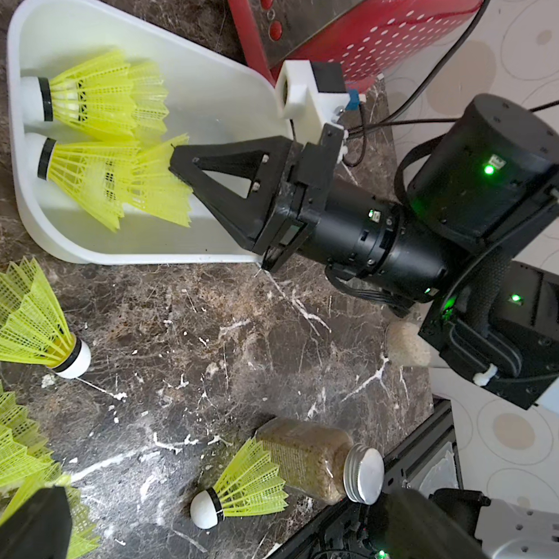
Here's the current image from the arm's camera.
From the viewpoint of someone facing the lens, which side is the silver lid at (364,468) on when compared to the shuttlecock at (248,492), left or right?
left
With a horizontal ruler's zero at the left edge of the photo, which has the larger reading, the silver lid at (364,468) or the shuttlecock at (248,492)?
the silver lid
